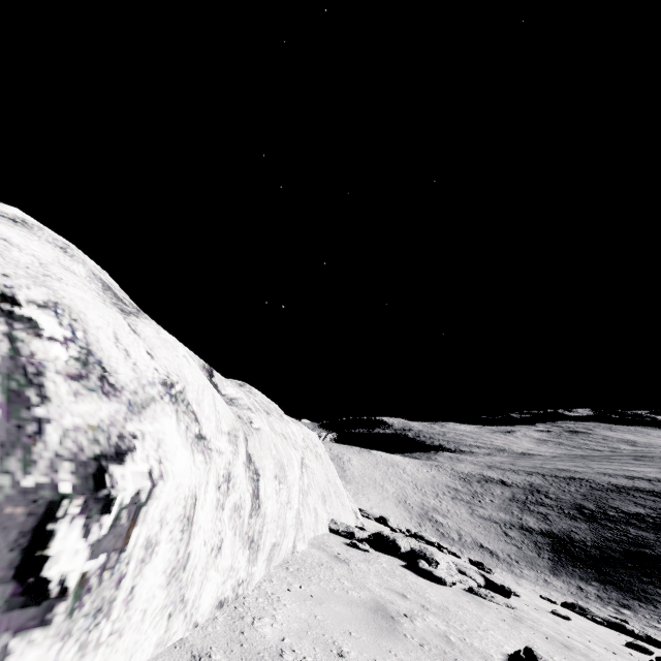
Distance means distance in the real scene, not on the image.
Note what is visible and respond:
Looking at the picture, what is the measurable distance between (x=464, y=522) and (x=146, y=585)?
71.1 meters

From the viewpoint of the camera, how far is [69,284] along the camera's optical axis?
8.74 ft

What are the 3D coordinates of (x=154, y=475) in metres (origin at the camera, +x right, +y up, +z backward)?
(-1.09, -0.90, -2.05)

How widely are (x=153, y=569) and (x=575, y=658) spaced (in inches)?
272

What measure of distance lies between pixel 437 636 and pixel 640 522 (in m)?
82.7

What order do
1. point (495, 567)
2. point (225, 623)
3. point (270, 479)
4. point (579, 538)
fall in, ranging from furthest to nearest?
point (579, 538) → point (495, 567) → point (270, 479) → point (225, 623)

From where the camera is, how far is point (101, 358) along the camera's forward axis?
2.23 meters

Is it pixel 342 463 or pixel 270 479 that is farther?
pixel 342 463

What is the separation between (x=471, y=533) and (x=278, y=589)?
65382mm

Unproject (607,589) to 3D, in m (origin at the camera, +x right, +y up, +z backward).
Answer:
(34.90, -32.56, -41.59)

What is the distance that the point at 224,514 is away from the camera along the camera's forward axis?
301 centimetres

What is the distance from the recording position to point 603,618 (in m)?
12.9

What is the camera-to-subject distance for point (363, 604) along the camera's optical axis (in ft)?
14.1

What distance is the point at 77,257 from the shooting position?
3.58m

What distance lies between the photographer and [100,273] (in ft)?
13.8

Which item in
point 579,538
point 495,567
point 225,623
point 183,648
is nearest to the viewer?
point 183,648

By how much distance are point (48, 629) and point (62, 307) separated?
1818mm

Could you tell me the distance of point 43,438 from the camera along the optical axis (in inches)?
65.1

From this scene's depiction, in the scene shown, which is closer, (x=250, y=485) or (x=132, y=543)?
(x=132, y=543)

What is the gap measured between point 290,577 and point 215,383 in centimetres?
282

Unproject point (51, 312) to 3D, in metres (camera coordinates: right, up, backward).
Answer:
(-1.85, 0.12, -2.19)

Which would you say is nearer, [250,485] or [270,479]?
[250,485]

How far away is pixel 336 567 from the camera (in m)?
5.65
